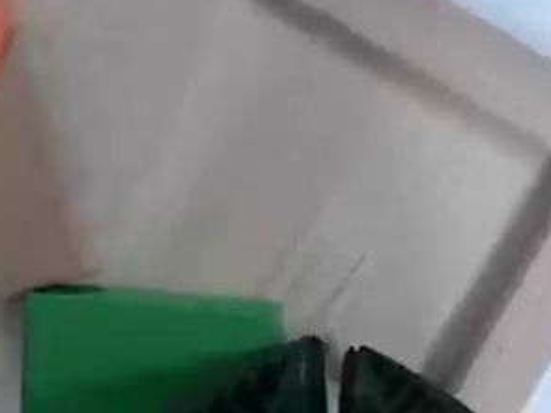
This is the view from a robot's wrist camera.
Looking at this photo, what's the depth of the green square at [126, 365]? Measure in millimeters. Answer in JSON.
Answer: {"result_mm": 122}
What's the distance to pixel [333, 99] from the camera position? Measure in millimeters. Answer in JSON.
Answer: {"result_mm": 122}
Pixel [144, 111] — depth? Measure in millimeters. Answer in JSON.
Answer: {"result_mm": 124}
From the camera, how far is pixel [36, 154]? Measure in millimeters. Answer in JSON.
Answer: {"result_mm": 125}
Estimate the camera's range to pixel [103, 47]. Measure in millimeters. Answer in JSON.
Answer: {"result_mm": 123}
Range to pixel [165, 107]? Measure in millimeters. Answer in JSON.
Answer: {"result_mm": 123}
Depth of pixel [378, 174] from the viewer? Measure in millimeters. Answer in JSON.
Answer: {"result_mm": 122}
